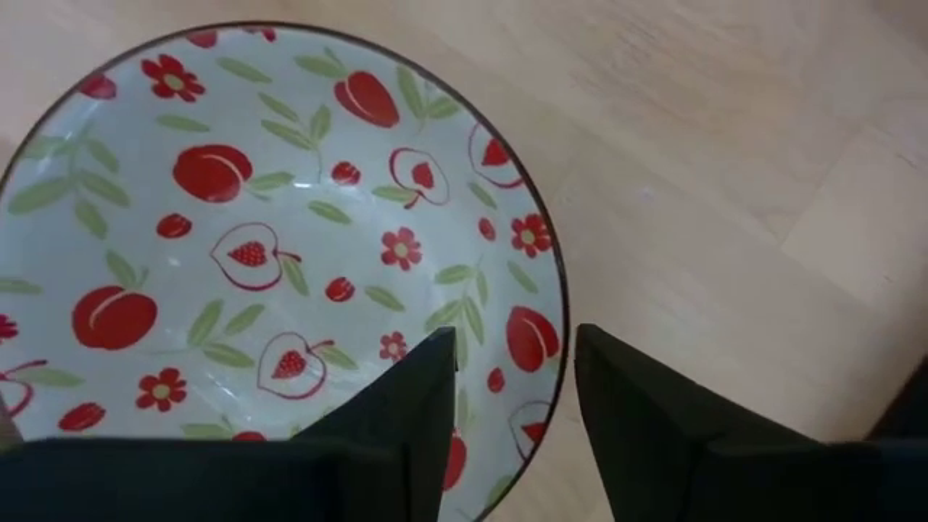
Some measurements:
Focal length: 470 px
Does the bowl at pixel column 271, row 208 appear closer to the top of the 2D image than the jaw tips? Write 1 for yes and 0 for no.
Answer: 1
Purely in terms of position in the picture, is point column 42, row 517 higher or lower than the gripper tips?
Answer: lower
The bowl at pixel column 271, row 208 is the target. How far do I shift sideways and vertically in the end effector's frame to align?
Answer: left: 6.3 cm; up: 2.5 cm
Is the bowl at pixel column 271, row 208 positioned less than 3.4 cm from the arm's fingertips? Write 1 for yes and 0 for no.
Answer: 0
